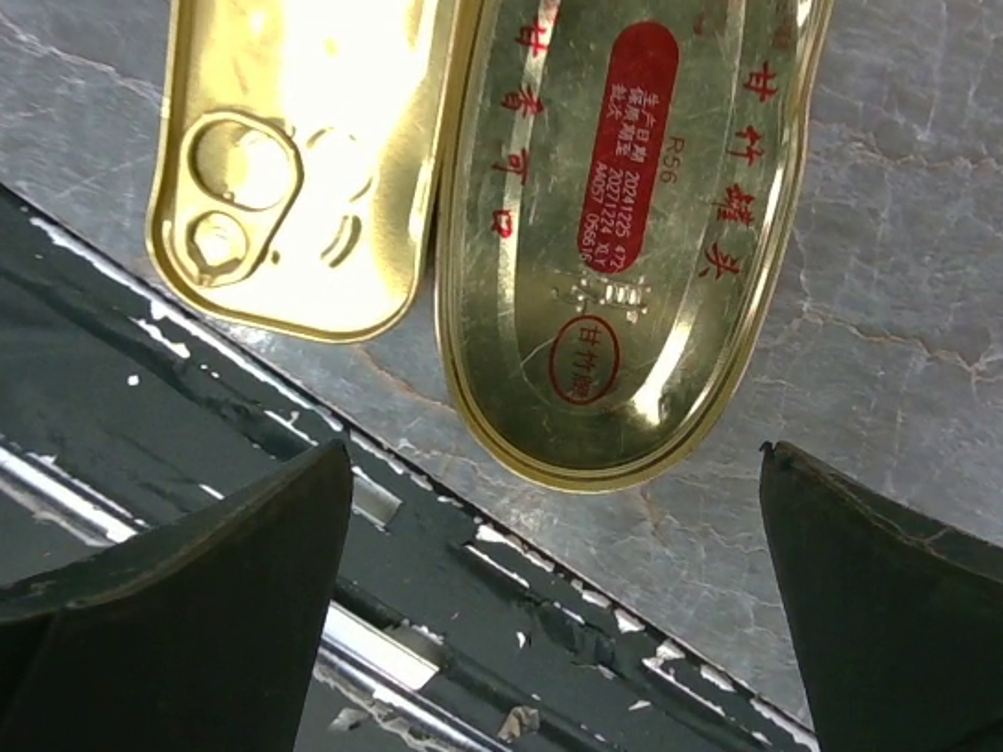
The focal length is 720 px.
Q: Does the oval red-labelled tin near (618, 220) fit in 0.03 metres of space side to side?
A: Yes.
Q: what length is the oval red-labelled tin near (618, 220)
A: 0.050 metres end to end.
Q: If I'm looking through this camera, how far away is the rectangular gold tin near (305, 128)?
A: 0.139 metres.
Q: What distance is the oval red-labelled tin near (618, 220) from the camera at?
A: It's about 0.152 metres away.
